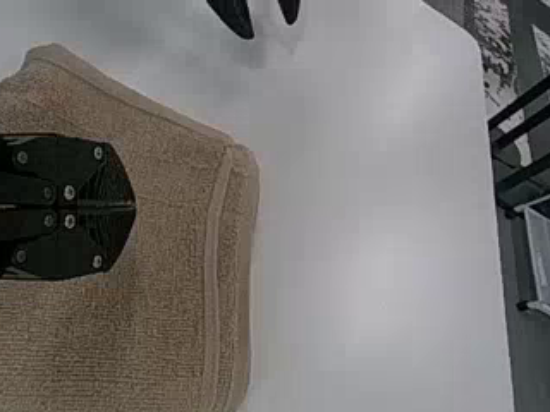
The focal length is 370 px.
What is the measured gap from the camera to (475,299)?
373 millimetres

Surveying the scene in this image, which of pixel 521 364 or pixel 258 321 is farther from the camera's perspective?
pixel 521 364

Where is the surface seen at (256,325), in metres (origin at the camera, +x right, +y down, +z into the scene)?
(-0.013, 0.085, 0.266)

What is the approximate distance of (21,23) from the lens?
0.295 m

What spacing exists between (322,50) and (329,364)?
36.3 centimetres

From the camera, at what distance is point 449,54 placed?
0.609m

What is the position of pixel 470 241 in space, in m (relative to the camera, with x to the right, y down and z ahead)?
(0.211, 0.038, 0.412)

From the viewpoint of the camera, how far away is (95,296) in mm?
207

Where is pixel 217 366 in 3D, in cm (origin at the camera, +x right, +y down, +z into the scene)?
(-3.5, 9.7, 22.5)

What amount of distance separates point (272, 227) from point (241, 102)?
0.134 meters

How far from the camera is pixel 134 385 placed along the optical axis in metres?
0.202

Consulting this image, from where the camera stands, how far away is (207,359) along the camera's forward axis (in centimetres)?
22.4

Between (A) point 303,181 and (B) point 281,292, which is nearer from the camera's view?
(B) point 281,292

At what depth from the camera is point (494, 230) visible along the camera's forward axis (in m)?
0.437

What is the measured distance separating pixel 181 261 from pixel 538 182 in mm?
2539

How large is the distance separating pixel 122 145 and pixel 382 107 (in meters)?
0.330

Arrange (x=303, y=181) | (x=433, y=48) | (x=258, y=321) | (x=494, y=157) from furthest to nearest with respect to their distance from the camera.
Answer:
1. (x=494, y=157)
2. (x=433, y=48)
3. (x=303, y=181)
4. (x=258, y=321)

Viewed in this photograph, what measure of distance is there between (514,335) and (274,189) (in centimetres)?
168.2

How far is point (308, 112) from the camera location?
15.70 inches

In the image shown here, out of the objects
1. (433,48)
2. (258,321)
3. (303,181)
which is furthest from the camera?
(433,48)

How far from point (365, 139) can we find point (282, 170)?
0.124 meters

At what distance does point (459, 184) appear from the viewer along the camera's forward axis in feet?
1.487

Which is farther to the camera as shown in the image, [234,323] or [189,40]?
[189,40]
